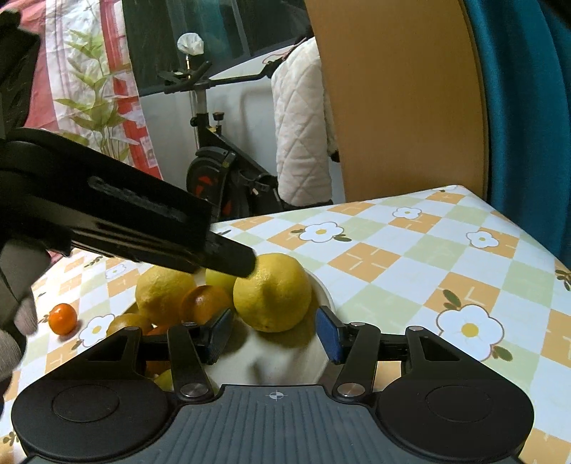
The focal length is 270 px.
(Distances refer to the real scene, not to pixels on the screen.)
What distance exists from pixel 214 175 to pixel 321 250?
1.046m

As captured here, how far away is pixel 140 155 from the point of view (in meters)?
0.989

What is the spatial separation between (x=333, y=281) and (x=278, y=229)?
5.91 inches

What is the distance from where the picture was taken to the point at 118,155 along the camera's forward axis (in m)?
0.911

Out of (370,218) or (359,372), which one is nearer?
(359,372)

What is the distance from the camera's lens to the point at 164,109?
1.330m

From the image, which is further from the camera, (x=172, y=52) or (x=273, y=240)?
(x=172, y=52)

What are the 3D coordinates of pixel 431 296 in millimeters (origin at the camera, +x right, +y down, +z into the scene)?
(127, 38, 188)

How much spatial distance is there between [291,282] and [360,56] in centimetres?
45.2

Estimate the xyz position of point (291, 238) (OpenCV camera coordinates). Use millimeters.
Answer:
(21, -15, 339)

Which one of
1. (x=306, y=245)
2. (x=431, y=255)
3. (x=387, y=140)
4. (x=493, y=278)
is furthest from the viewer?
(x=387, y=140)

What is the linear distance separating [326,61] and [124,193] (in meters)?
0.516

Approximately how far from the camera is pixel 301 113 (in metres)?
0.633

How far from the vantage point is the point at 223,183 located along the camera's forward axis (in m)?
1.191

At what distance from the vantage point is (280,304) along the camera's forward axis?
16.9 cm

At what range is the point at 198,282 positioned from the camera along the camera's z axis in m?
0.255

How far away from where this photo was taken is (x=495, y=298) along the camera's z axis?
0.159 metres

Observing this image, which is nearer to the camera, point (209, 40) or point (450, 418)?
point (450, 418)

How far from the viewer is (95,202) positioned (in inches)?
2.57

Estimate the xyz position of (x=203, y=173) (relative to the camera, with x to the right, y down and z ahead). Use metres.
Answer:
(-0.358, -0.382, 1.264)

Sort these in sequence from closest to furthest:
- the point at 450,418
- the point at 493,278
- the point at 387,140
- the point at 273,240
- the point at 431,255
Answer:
1. the point at 450,418
2. the point at 493,278
3. the point at 431,255
4. the point at 273,240
5. the point at 387,140

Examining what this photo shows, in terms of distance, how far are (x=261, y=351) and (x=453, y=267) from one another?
18.7cm

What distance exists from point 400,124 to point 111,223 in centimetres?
49.3
